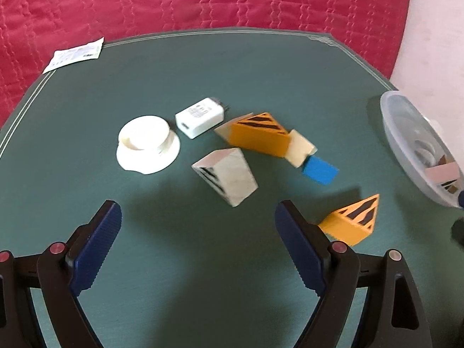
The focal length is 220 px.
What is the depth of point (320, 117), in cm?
25.2
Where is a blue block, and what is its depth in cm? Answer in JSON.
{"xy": [317, 168], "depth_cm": 17.8}
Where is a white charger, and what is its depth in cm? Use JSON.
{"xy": [197, 119], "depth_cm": 22.1}
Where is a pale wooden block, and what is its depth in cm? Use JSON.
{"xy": [224, 168], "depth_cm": 17.3}
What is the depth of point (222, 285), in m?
0.13
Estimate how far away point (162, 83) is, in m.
0.31
